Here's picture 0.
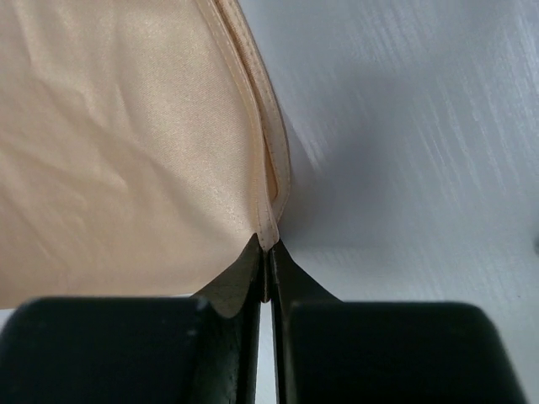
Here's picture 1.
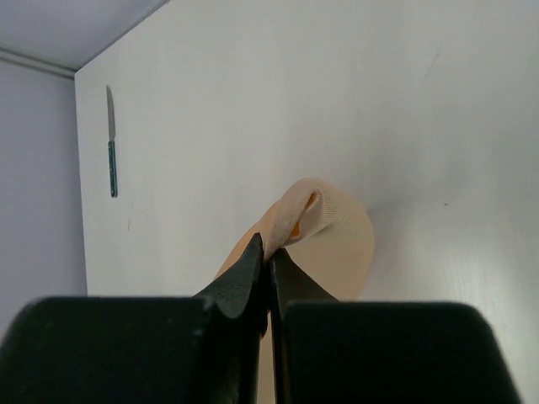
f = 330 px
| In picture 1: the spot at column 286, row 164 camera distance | 42.0cm |
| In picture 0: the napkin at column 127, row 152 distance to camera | 16.9cm |
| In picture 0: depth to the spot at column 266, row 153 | 13.2cm |
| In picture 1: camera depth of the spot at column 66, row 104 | 79.7cm |
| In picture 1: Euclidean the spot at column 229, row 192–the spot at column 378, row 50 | 26.4cm |
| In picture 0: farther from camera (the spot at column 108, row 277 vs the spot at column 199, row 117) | The spot at column 108, row 277 |
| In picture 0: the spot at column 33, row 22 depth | 15.3cm |
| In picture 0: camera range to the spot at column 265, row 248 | 12.5cm |
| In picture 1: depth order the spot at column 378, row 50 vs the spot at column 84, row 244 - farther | The spot at column 84, row 244 |
